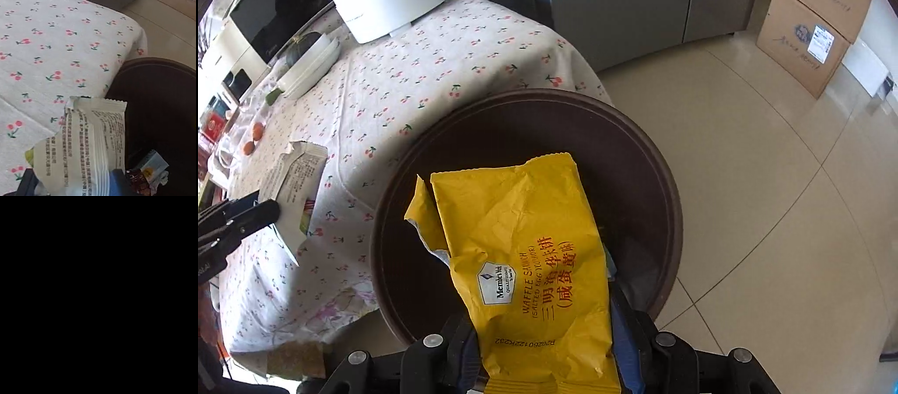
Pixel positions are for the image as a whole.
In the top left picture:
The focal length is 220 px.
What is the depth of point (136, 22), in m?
0.335
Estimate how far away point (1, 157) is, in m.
0.176
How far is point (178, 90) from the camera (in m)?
0.351
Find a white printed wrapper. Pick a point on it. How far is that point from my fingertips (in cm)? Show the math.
Where the fingertips would meet: at (72, 177), depth ≈ 13.1 cm
White printed wrapper: at (86, 160), depth ≈ 12.3 cm
Ahead = object depth − fingertip depth = 12.3 − 13.1 = -0.8 cm
Right of the fingertips ≈ 0.8 cm
Down from the fingertips ≈ -1.2 cm
Total distance = √(ahead² + right² + down²) = √((-0.8)² + 0.8² + (-1.2)²) = 1.6 cm
